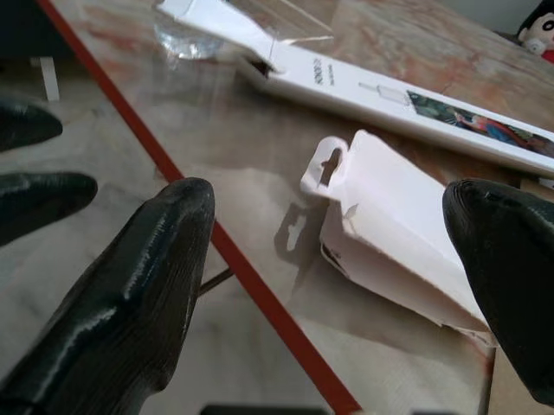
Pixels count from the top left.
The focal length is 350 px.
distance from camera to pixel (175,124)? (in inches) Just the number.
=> 7.5
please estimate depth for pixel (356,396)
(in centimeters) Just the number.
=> 11.6
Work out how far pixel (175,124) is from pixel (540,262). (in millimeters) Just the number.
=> 172
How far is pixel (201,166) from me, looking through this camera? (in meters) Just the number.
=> 0.172
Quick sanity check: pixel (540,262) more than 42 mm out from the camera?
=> Yes.
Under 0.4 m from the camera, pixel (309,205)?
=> Yes.
